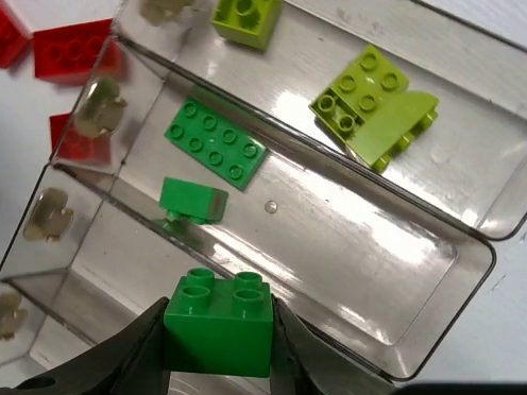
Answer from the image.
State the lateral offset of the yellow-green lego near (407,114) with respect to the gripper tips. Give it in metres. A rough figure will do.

Right: 0.09 metres

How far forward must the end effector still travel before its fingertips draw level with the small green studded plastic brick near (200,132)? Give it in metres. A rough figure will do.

0.15 metres

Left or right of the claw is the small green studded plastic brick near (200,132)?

Left

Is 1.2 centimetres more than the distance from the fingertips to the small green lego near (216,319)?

No

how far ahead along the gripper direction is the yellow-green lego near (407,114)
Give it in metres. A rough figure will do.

0.11 metres

